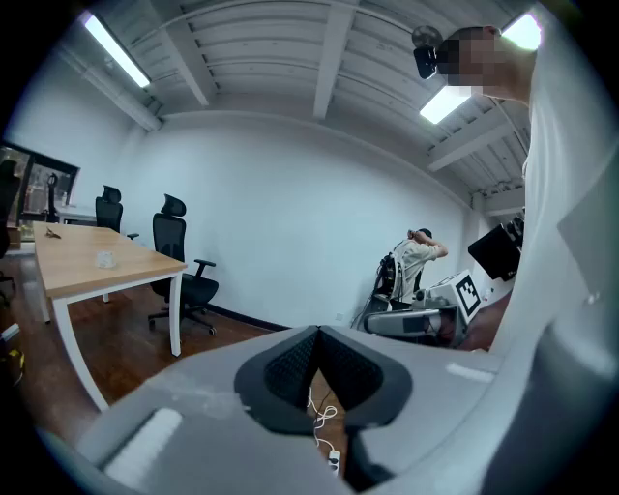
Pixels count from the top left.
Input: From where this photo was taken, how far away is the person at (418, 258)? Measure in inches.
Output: 46.6 inches.
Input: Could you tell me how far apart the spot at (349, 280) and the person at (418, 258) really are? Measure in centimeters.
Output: 82.3 centimeters.
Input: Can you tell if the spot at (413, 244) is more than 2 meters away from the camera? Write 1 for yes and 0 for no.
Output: 0
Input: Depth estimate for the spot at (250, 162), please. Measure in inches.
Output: 61.0 inches.
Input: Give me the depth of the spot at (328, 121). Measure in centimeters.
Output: 153.9 centimeters.
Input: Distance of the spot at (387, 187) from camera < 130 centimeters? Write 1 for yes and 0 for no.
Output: 0
